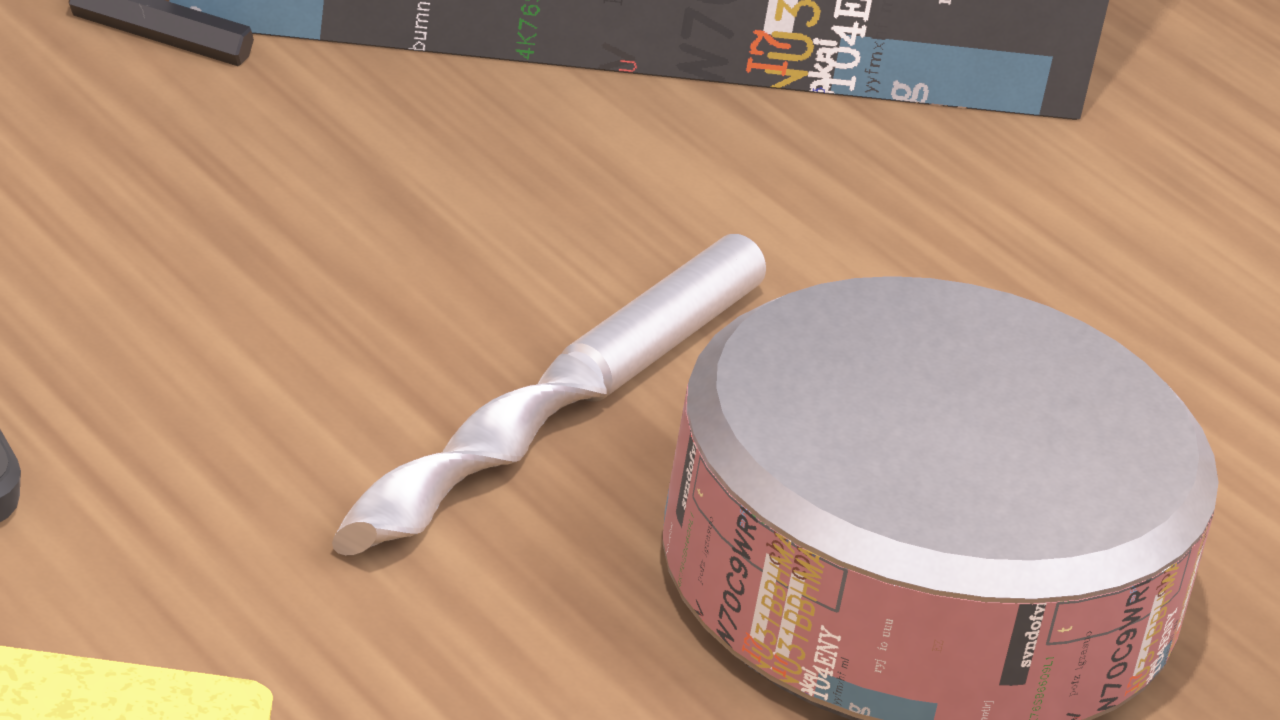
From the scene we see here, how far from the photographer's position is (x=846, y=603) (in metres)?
0.521

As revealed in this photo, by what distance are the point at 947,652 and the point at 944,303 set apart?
0.075 m

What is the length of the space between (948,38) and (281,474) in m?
0.192

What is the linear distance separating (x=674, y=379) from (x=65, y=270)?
108 mm

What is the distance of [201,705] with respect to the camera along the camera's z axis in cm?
46.7

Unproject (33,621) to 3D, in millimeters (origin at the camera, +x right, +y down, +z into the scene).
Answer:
(-92, 40, 529)

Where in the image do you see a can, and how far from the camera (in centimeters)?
[936,504], 52.6 centimeters

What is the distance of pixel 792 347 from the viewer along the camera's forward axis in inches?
21.92

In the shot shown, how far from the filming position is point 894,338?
22.18 inches

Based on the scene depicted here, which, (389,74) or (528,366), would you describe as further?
(389,74)

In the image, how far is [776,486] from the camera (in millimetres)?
525

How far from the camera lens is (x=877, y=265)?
649 millimetres

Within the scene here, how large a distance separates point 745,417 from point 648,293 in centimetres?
7.6

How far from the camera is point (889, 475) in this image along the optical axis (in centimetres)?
53.1

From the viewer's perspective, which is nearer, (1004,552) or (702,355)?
(1004,552)

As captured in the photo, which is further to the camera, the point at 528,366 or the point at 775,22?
the point at 775,22

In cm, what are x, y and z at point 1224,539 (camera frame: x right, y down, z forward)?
(9.9, 3.0, 59.1)

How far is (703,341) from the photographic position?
0.619 m
